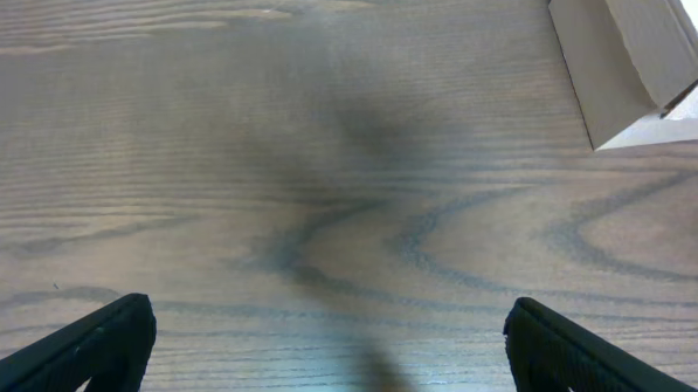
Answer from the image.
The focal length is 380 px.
<question>As seen by the hand camera, should the hand move up or down to line up on the box @ x=623, y=12?</question>
<answer>up</answer>
<question>If you want to line up with the box @ x=623, y=12, is it a left or a right move?</question>
<answer>right</answer>
<question>Determine the axial distance between the fingertips and the box @ x=623, y=12. Give it in meters. Number only.</question>
<answer>0.176</answer>
